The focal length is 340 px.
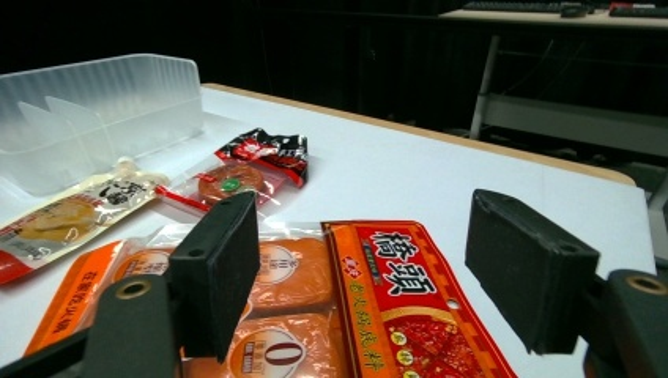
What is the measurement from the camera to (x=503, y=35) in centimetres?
101.0

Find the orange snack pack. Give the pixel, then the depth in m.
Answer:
(260, 315), 0.193 m

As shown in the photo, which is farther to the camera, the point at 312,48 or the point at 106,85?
the point at 312,48

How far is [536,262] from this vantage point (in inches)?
2.78

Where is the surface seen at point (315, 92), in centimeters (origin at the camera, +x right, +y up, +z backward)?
(-9.3, 51.1, -180.7)

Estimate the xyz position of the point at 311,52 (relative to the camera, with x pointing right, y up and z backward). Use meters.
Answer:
(-0.111, 0.681, -1.708)

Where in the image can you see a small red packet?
(248,177)

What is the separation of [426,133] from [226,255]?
0.481m

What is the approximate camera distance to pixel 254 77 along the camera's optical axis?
164.2 centimetres

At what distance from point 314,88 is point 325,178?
4.993 feet

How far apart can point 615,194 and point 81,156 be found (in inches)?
21.42

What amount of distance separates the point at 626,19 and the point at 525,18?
0.279m

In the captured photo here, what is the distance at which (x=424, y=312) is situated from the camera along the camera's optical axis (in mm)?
208

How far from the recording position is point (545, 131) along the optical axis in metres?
1.580

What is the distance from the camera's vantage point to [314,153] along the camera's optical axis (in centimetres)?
42.3

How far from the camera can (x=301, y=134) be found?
0.476 metres

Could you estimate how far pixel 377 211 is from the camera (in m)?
0.315

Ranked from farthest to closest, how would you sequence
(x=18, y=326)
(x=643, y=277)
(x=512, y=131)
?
(x=512, y=131) > (x=18, y=326) > (x=643, y=277)

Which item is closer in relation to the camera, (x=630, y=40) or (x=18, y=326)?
(x=18, y=326)

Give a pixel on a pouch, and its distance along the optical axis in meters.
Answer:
[70,213], 0.288 meters
